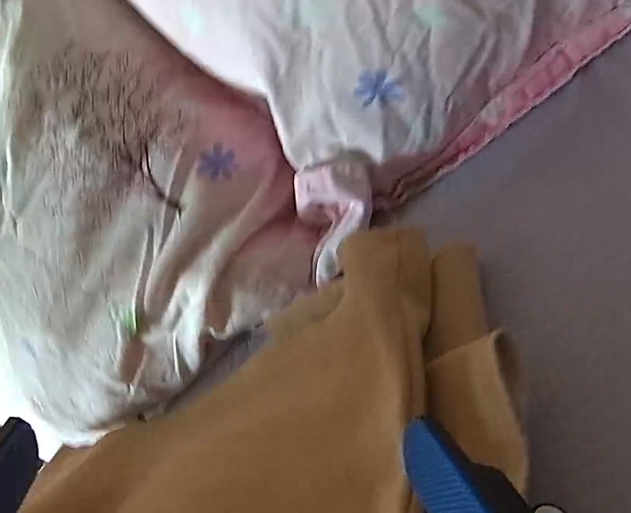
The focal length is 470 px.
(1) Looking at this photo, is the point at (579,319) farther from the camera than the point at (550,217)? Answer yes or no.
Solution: No.
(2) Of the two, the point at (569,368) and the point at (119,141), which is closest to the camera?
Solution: point at (569,368)
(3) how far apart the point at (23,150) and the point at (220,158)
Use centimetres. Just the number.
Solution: 14.2
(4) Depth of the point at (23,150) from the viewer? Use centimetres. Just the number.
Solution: 27.9
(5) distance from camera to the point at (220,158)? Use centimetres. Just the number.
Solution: 29.8
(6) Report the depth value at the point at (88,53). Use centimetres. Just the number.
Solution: 26.7
